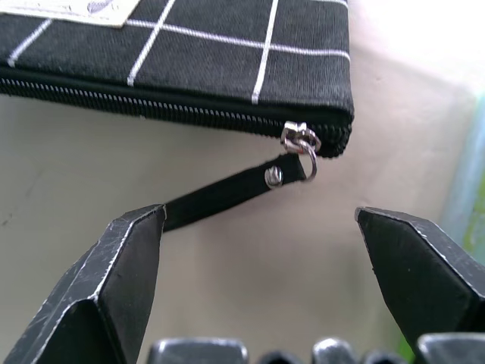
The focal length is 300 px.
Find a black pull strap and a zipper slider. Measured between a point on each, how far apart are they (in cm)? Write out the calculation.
Black pull strap: pixel (220, 196), depth ≈ 11.8 cm
Zipper slider: pixel (300, 139), depth ≈ 9.8 cm
Difference across the image ≈ 3.4 cm
Depth difference = 11.8 - 9.8 = 2.0 cm
Straight-line distance = √(difference across the image² + depth difference²) = √(3.4² + 2.0²) = 3.9 cm
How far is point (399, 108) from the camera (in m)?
0.145
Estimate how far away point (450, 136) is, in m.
0.135
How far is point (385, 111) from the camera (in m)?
0.144
